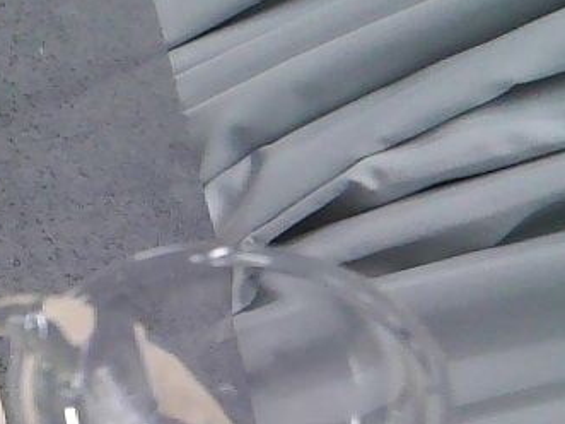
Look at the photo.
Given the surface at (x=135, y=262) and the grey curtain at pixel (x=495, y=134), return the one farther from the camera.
The farther one is the grey curtain at pixel (x=495, y=134).
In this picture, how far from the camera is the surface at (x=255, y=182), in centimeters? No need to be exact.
Roughly 68 cm from the viewpoint.
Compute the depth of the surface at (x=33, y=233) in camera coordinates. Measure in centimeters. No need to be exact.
The camera is 45 cm from the surface at (x=33, y=233).
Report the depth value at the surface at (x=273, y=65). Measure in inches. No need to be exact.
It's 27 in away.
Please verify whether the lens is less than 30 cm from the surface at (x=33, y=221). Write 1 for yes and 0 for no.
0
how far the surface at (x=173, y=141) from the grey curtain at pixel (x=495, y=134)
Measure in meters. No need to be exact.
The distance is about 0.24 m.
